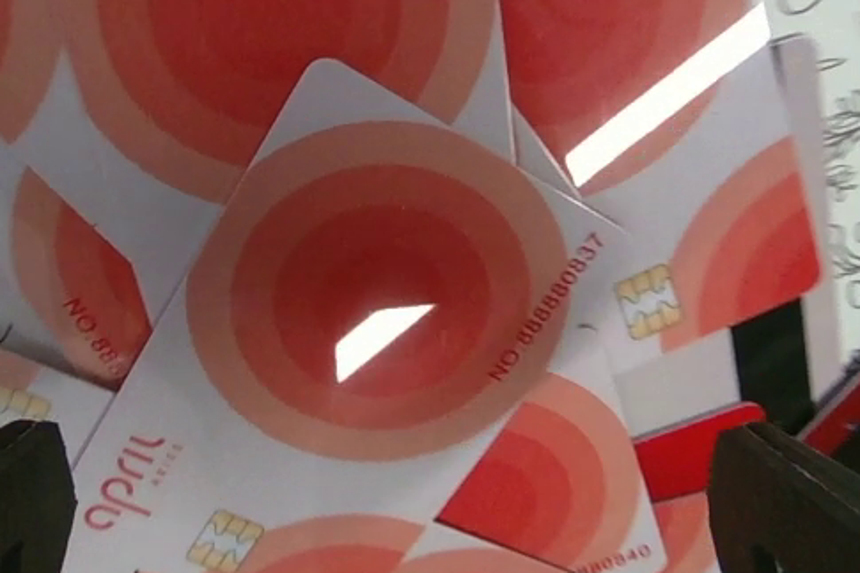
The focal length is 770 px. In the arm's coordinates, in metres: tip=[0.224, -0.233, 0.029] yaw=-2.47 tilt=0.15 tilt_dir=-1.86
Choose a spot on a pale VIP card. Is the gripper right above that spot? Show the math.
Pale VIP card: at (394, 277)
Spot straight below the gripper: (376, 369)
Error right in the picture ~ 0.003 m
Error up in the picture ~ 0.015 m
Picture right, in the arm's axes = (cos(yaw), sin(yaw)) = (cos(-2.47), sin(-2.47)) = (-0.783, -0.622)
Picture up, in the arm's axes = (-sin(yaw), cos(yaw)) = (0.622, -0.783)
Move = error right * picture right + error up * picture up = 0.003 * (-0.783, -0.622) + 0.015 * (0.622, -0.783) = (0.007, -0.014) m
Target = tip + move = (0.224, -0.233) + (0.007, -0.014) = (0.231, -0.247) m
Length of the move = sqrt(0.007**2 + (-0.014)**2) = 0.016 m
Lined up (within 0.02 m)? 0.016 < 0.02, so yes
